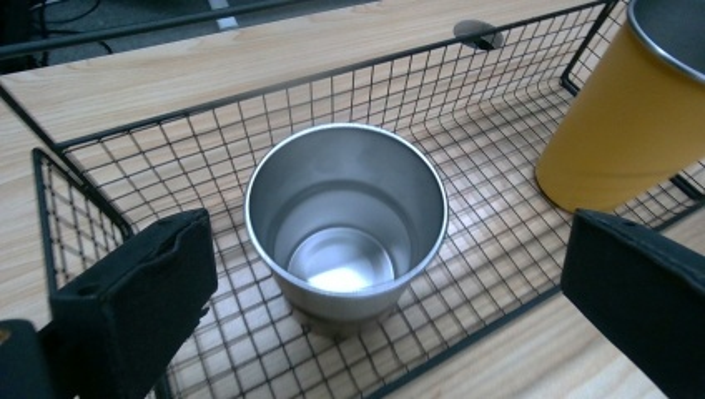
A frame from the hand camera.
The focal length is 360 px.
* **the upright steel cup at column 346, row 218 or the spot at column 335, row 54 farther away:** spot at column 335, row 54
* **sensor-to-spot at column 22, row 248 distance (centimeters):** 20.6
* **the spot at column 175, row 361 or the spot at column 527, row 54 nearer camera:** spot at column 175, row 361
* **shallower of the spot at column 345, row 132 and the spot at column 541, row 315:** spot at column 345, row 132
* **the spot at column 335, row 54 to the upright steel cup at column 346, row 218 dist (centimeters):** 17.5
